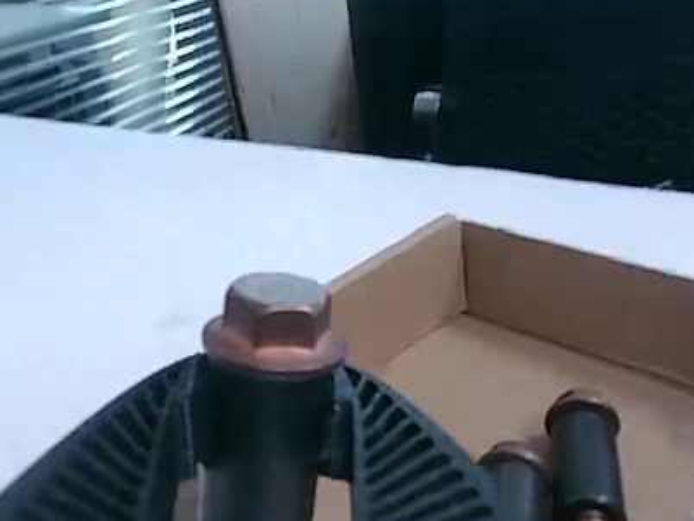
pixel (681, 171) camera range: 76.4cm
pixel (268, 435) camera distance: 11.7cm
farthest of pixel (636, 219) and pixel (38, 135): pixel (38, 135)
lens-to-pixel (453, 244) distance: 30.1cm
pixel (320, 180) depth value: 46.7cm
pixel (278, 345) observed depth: 11.5cm
